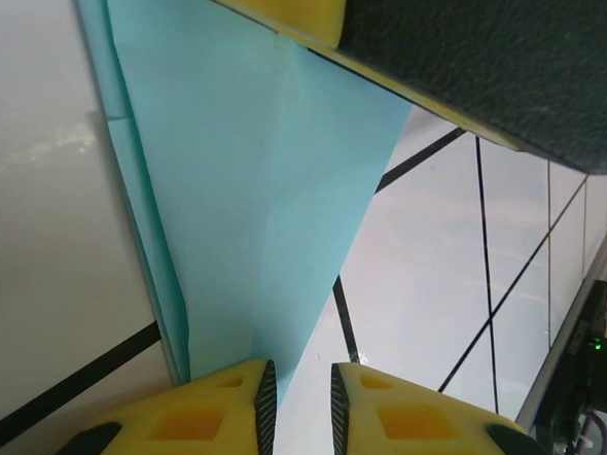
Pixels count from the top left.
(1) Guess how far the sheet at pixel column 257, row 209 is from the lens.
Solution: Somewhere near 9.1 centimetres.
(2) How far is the spot at pixel column 140, row 196 from me, looking through this camera?
Solution: 7.2 centimetres from the camera.
(3) camera distance: the spot at pixel column 321, row 135 less than the spot at pixel column 542, row 145? (yes/no)
Solution: no
(4) So which is further, the spot at pixel column 274, row 201 or the spot at pixel column 362, row 325?
Solution: My answer is the spot at pixel column 362, row 325.
